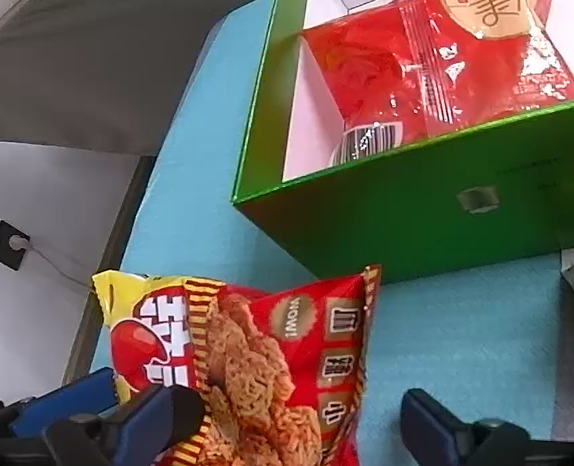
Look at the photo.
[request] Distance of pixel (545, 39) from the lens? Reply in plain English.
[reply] Looking through the camera, pixel (545, 39) is about 15.0 centimetres away.
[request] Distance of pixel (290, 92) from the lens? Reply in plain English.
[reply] Looking through the camera, pixel (290, 92) is about 20.9 centimetres away.
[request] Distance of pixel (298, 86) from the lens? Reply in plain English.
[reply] Looking through the camera, pixel (298, 86) is about 21.5 centimetres away.
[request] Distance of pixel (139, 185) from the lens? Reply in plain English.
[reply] Looking through the camera, pixel (139, 185) is about 130.5 centimetres away.
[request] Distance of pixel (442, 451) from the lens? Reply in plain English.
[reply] Looking through the camera, pixel (442, 451) is about 9.8 centimetres away.
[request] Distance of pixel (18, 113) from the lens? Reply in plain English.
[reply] Looking through the camera, pixel (18, 113) is about 59.1 centimetres away.
